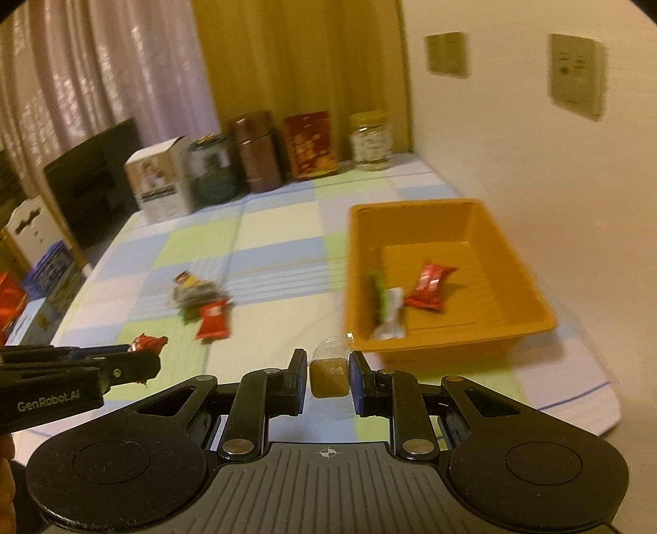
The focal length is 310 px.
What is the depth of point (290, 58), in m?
0.612
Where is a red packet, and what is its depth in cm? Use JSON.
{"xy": [213, 327], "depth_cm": 39.2}
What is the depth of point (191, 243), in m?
0.605
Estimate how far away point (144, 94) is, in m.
1.226
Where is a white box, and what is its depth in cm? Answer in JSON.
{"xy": [156, 173], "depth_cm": 63.0}
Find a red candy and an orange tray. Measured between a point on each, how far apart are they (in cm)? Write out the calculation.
Red candy: pixel (427, 295), depth: about 36.3 cm
Orange tray: pixel (493, 303), depth: about 35.9 cm
Difference in the image plane: about 9.5 cm
Depth difference = 36.3 - 35.9 = 0.4 cm
Straight-line distance = sqrt(difference in the image plane^2 + depth difference^2) = sqrt(9.5^2 + 0.4^2) = 9.5 cm
